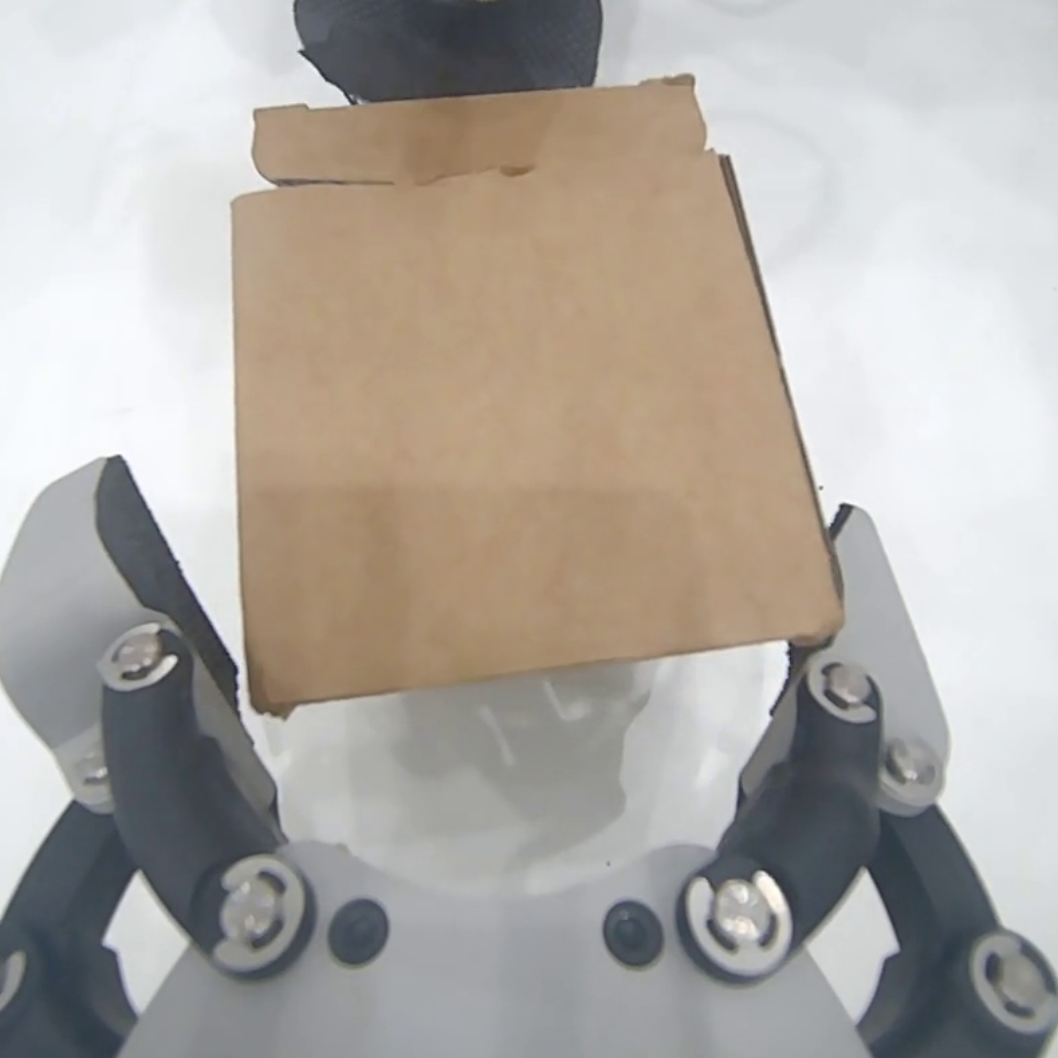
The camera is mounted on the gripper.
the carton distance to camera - 9.5 cm.
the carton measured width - 8.3 cm.
